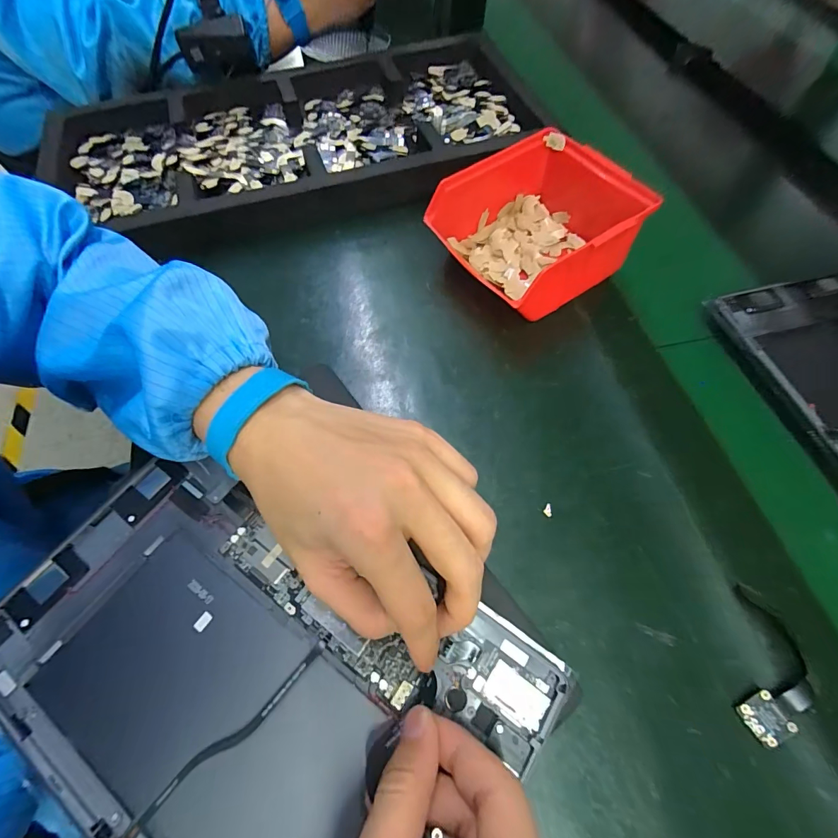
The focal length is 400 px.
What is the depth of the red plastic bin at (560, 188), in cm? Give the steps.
Endpoints: (476, 162), (613, 274)
Physical span ≈ 14.4 cm
Apparent span = √((613 - 476)² + (274 - 162)²) = 177 px
Depth = focal length × physical span / apparent span = 400 × 14.4 / 177 = 32.5 cm
